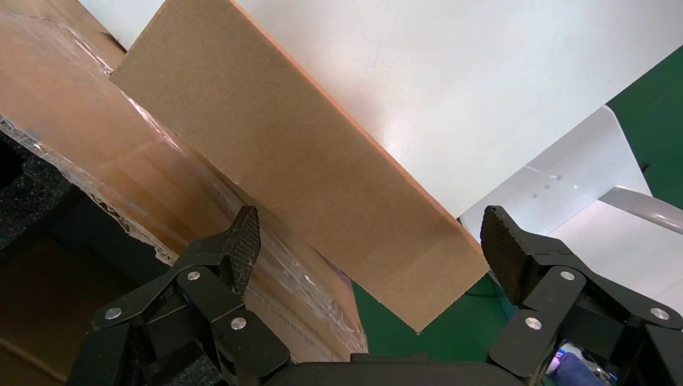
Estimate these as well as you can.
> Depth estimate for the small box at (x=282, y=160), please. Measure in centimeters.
14.3 centimeters.
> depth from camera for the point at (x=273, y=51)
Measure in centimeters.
12.6 centimeters.
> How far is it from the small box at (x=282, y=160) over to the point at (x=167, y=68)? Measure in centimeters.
5.3 centimeters.
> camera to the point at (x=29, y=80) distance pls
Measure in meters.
0.192 meters.
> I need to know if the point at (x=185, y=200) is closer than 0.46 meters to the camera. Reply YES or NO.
YES.
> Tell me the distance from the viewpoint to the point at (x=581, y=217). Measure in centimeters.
86.2 centimeters.
